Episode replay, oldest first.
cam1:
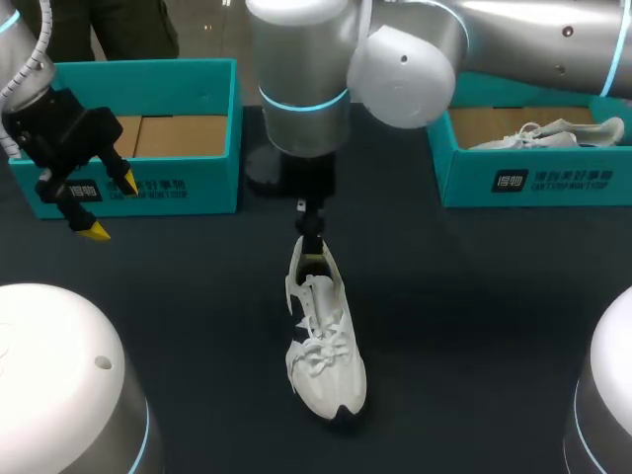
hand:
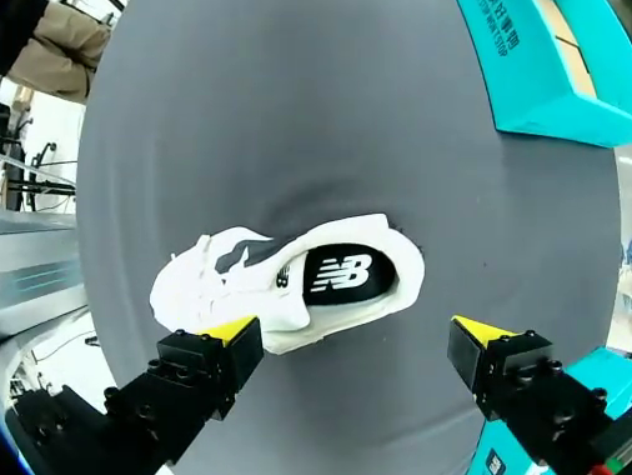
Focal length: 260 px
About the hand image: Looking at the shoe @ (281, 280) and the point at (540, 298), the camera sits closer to the shoe @ (281, 280).
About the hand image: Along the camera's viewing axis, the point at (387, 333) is 0.28 meters out.
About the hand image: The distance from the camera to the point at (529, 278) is 0.26 meters.
